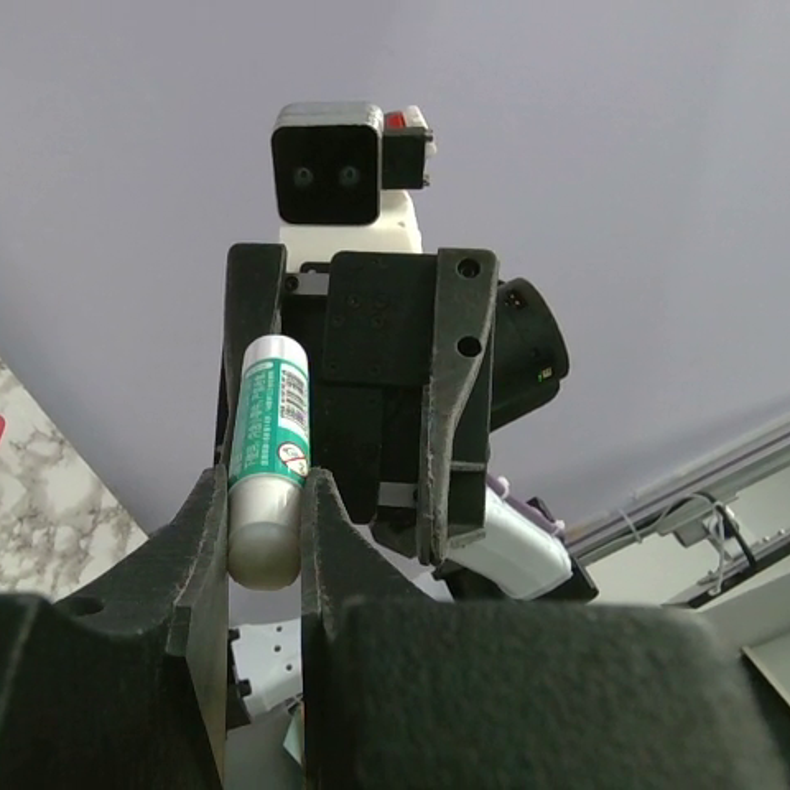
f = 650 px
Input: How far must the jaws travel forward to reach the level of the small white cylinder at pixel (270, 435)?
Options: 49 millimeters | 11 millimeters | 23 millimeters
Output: 11 millimeters
